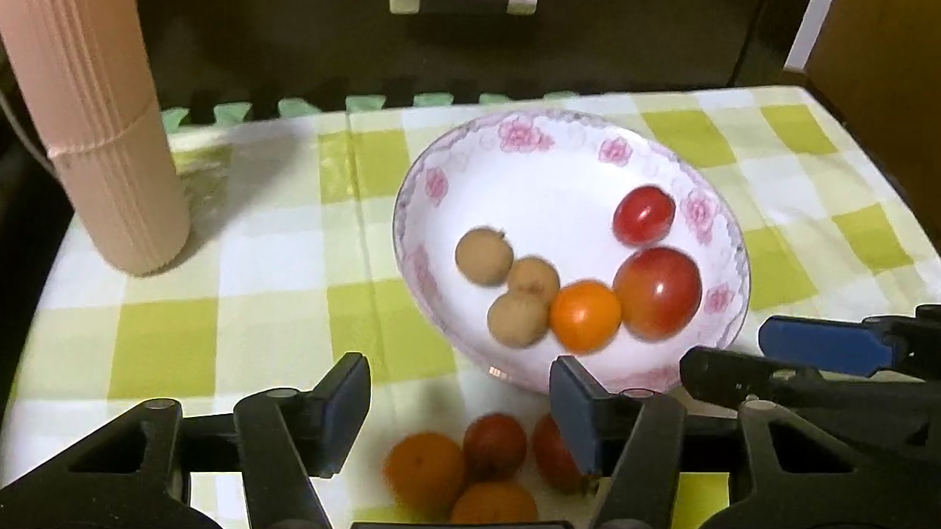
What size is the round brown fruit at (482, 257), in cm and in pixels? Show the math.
Actual size ≈ 2.6 cm
Endpoints: (472, 283), (495, 230)
Size in the image = sqrt((495 - 472)^2 + (283 - 230)^2) = 58 px
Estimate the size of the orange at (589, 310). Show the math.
Actual size ≈ 3.2 cm
Endpoints: (559, 340), (611, 289)
Size in the image = sqrt((611 - 559)^2 + (340 - 289)^2) = 73 px
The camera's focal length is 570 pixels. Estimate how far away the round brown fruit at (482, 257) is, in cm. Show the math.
Depth = focal length * actual size / size in the image = 570 * 2.6 / 58 = 25.6 cm
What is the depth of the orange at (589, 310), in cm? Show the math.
Depth = focal length * actual size / size in the image = 570 * 3.2 / 73 = 25.0 cm
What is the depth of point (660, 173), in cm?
31.3
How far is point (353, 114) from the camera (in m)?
0.356
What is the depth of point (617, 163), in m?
0.324
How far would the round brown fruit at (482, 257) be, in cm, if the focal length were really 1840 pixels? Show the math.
Depth = focal length * actual size / size in the image = 1840 * 2.6 / 58 = 82.5 cm
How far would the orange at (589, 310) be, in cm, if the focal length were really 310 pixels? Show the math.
Depth = focal length * actual size / size in the image = 310 * 3.2 / 73 = 13.6 cm
